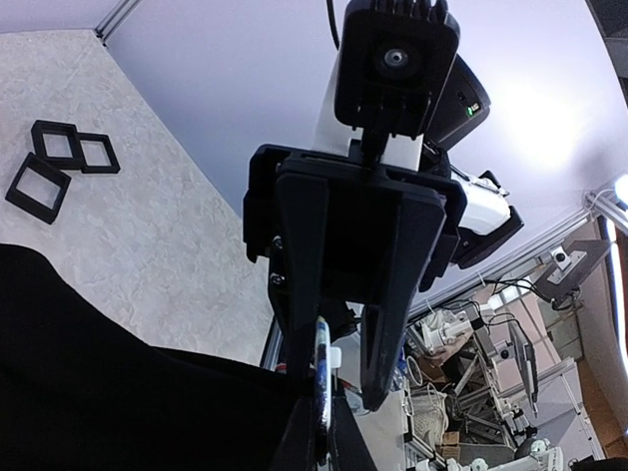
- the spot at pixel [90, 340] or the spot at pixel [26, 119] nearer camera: The spot at pixel [90, 340]
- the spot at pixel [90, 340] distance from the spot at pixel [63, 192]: 219 mm
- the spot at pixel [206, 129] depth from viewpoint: 713 mm
